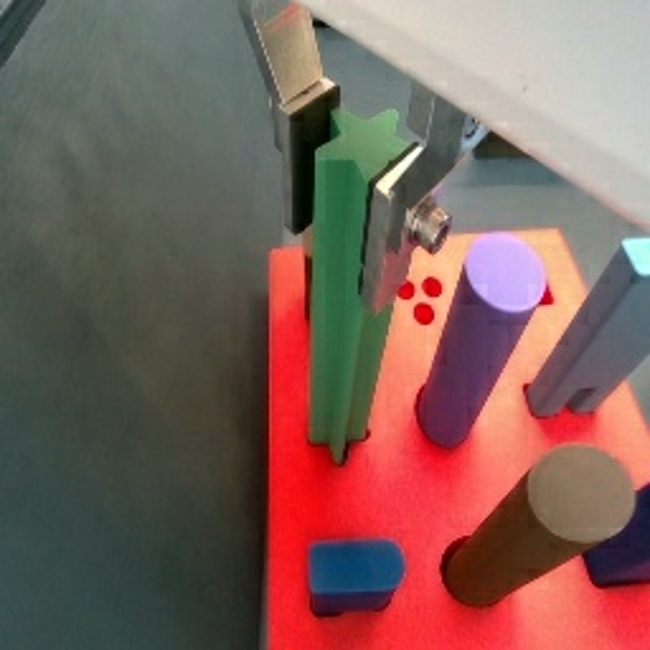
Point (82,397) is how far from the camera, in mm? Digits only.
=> 198
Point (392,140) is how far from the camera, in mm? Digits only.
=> 128
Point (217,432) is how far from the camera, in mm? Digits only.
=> 254
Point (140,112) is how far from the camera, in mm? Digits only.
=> 286
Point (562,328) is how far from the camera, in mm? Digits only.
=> 271
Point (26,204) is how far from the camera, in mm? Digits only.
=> 206
